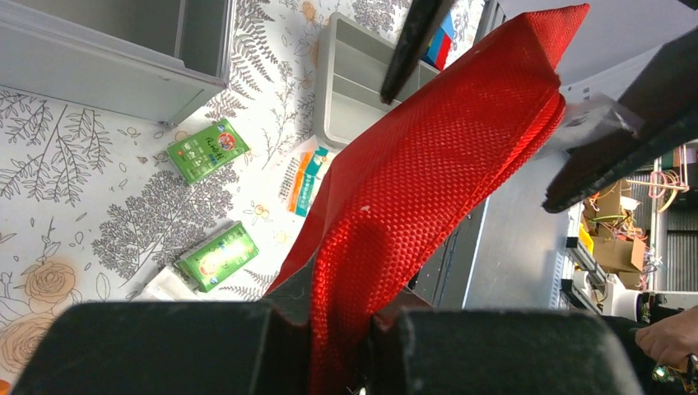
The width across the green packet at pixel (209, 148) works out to 1.3in.
